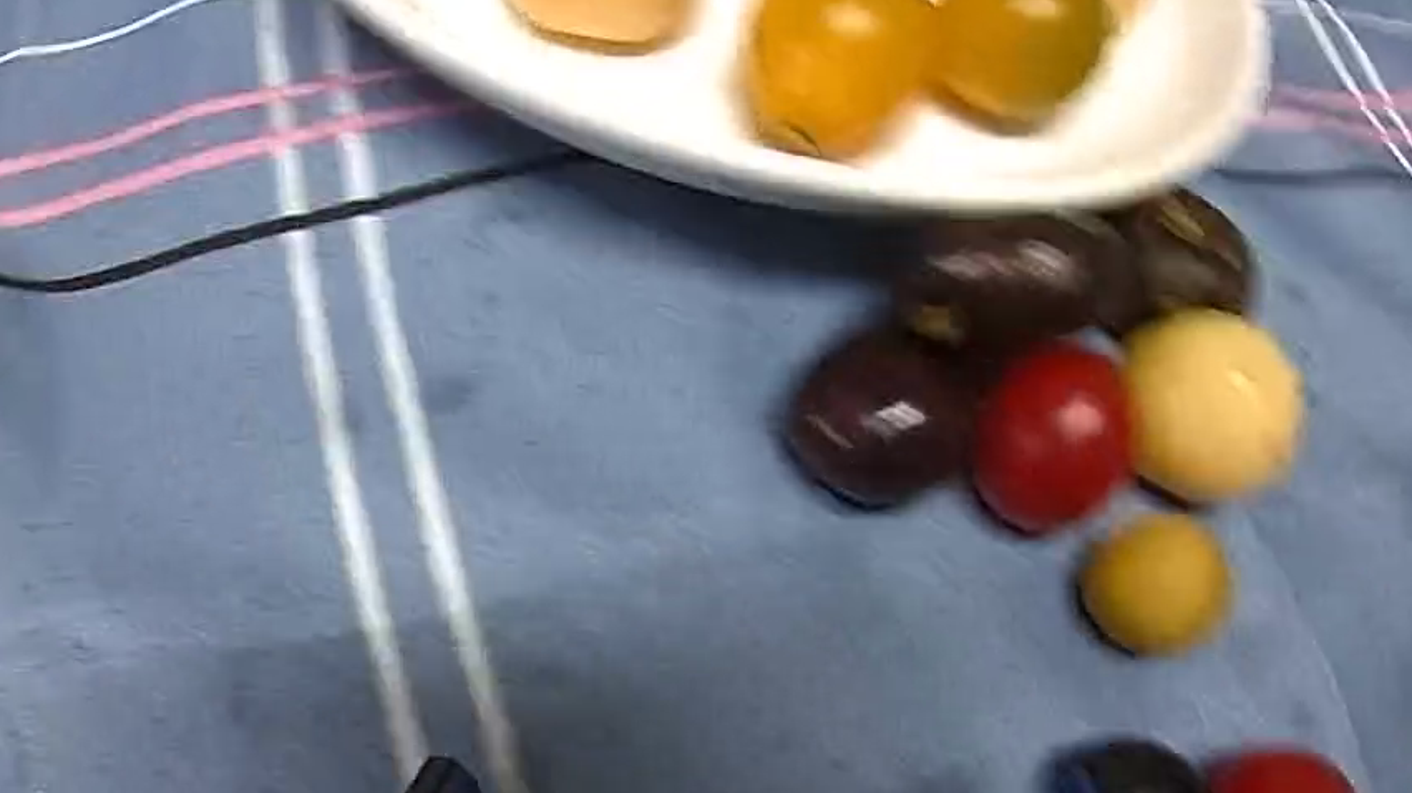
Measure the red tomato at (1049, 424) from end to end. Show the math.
Real size ≈ 3.2 cm
Endpoints: (1045, 347), (1056, 532)
Apparent size = √((1056 - 1045)² + (532 - 347)²) = 185 px
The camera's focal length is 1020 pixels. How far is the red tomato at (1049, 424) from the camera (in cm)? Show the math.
Depth = focal length × real size / apparent size = 1020 × 3.2 / 185 = 17.6 cm
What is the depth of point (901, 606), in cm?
17.2
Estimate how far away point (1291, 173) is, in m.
0.245
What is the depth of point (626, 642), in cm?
15.9
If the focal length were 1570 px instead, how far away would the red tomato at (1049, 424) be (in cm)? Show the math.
Depth = focal length × real size / apparent size = 1570 × 3.2 / 185 = 27.2 cm
